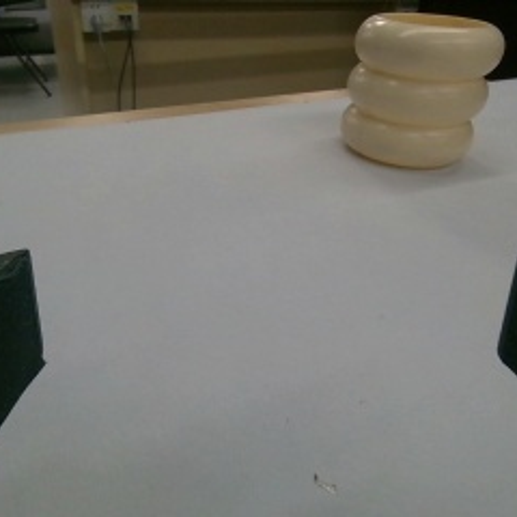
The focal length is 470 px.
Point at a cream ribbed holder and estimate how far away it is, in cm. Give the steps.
Position in the image: (418, 89)
Endpoints: (351, 77), (486, 102)
Apparent span = √((486 - 351)² + (102 - 77)²) = 137 px
Actual span ≈ 9.9 cm
Distance from the camera = focal length · actual span / apparent span = 470 · 9.9 / 137 = 34.0 cm
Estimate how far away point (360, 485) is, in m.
0.145
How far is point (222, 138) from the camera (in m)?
0.408
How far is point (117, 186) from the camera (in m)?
0.321
